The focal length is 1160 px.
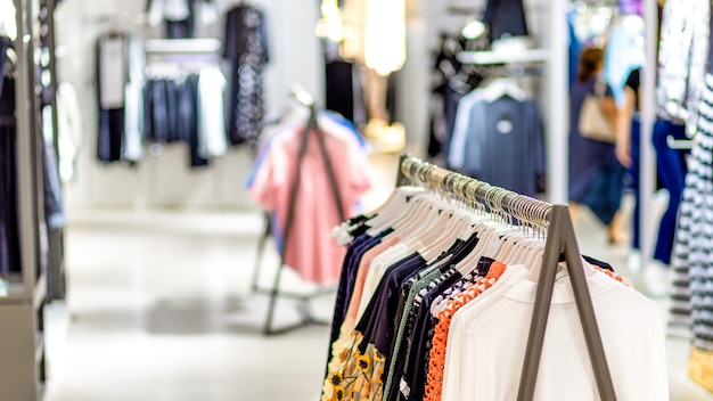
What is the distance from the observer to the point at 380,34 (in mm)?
20031

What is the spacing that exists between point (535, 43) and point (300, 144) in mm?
3594

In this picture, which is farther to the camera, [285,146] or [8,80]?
[285,146]

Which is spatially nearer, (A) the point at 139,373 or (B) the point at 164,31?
(A) the point at 139,373

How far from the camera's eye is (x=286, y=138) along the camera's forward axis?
19.4ft

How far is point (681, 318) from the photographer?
5.14m

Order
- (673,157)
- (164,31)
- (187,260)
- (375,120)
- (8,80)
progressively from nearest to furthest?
(8,80) → (673,157) → (187,260) → (164,31) → (375,120)

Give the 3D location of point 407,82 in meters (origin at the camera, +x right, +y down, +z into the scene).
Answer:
(0.91, -2.12, 20.81)

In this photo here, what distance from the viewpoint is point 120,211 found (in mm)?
11359

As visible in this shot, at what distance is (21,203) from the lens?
13.9 feet

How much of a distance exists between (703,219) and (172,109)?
7352mm

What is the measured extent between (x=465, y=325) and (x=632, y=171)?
19.3 ft

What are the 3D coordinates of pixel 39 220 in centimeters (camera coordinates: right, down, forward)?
(-129, 8, 471)

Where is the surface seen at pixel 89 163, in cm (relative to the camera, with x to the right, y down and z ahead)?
(-268, -37, 1162)

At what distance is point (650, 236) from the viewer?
7.11 metres

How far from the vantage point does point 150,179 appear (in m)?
11.7

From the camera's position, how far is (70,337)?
19.5 feet

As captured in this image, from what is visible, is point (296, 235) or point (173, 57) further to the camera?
point (173, 57)

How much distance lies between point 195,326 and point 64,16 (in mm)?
6010

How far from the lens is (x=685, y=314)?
5.11m

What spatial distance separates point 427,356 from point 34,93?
304 cm

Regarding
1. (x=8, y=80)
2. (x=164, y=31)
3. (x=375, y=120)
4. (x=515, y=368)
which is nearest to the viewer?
(x=515, y=368)

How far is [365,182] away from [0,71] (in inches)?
82.8
